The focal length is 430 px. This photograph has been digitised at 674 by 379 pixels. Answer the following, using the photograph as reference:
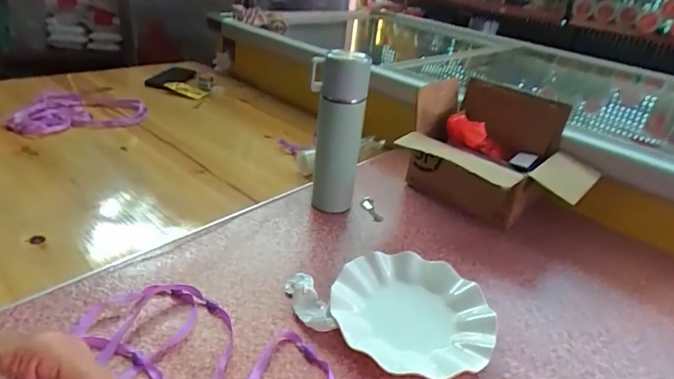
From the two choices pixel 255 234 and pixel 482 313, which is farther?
pixel 255 234

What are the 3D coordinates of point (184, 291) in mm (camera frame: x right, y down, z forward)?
(-176, 117, 494)

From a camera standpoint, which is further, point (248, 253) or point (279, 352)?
point (248, 253)

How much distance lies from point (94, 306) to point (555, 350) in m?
0.513

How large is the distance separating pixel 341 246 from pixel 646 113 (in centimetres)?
158.8

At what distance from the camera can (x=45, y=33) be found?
2224 millimetres

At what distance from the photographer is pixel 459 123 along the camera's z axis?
25.98 inches

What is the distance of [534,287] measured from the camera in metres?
0.571

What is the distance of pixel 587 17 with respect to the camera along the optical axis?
1505mm

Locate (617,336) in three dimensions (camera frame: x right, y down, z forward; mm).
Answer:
(330, 173, 504)

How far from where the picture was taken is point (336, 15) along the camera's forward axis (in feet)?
4.515

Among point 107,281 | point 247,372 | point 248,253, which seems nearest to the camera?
point 247,372

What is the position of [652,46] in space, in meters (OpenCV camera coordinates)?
(1.085, -0.490, 1.471)

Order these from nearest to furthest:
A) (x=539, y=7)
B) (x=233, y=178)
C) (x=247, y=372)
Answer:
(x=247, y=372) → (x=233, y=178) → (x=539, y=7)

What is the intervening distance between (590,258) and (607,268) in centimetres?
2.5

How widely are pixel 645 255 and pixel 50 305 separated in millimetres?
794

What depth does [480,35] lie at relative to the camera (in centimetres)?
176.4

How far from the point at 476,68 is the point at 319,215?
0.957m

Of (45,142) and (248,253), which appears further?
(45,142)

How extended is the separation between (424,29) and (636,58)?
0.772 meters

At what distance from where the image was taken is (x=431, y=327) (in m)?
0.471

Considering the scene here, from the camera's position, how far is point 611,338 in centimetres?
50.0

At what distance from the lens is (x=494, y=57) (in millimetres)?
1374
